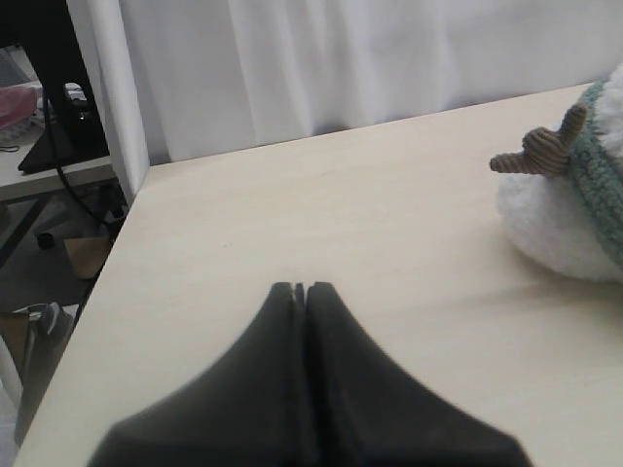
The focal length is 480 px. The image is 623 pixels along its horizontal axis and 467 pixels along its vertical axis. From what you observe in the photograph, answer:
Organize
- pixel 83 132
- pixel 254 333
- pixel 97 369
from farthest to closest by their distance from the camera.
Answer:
pixel 83 132 → pixel 97 369 → pixel 254 333

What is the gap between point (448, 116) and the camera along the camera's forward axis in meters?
0.658

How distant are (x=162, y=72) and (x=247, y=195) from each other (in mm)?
194

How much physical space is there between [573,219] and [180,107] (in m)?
0.486

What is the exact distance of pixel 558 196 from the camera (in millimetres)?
317

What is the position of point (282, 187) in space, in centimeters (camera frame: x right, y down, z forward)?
(-3.2, -3.0, 56.4)

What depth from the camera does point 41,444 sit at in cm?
31.3

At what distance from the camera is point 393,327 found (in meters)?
0.348

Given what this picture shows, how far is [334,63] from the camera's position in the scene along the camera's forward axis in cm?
62.1

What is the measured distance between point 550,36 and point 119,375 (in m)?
0.633

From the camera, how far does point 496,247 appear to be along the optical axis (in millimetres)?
405

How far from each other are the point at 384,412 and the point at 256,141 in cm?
62.3

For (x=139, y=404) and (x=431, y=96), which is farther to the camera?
(x=431, y=96)

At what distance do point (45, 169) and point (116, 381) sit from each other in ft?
1.633

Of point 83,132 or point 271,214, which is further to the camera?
point 83,132

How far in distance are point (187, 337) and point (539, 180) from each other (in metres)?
0.284

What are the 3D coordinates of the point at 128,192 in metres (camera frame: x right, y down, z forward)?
(-0.238, -0.027, 0.631)

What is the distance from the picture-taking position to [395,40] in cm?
61.0

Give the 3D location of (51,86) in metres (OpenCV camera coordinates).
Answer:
(-0.377, -0.185, 0.707)

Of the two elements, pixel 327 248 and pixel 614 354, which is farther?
pixel 327 248

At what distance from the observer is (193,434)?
0.054m

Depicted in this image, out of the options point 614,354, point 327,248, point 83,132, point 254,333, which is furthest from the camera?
point 83,132

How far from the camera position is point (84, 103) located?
0.725m
